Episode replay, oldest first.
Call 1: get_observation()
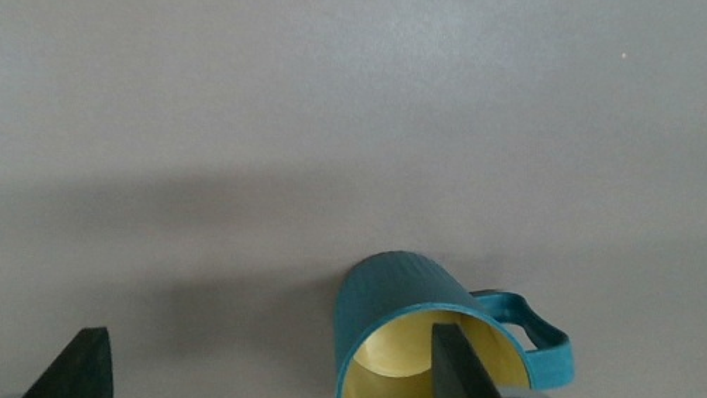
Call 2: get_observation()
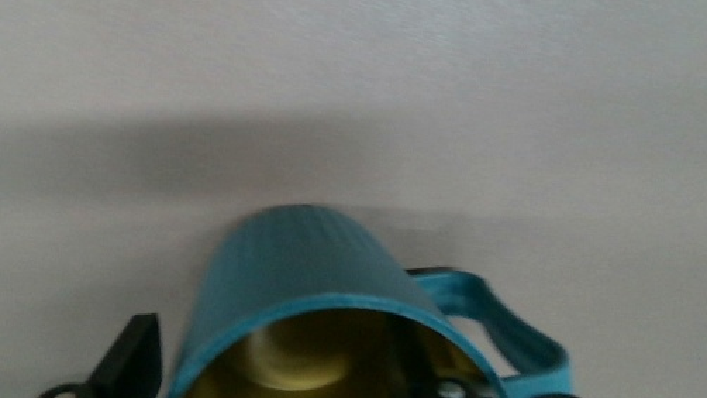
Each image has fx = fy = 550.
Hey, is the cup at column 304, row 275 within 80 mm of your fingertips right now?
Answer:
yes
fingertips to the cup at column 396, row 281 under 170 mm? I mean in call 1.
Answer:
yes
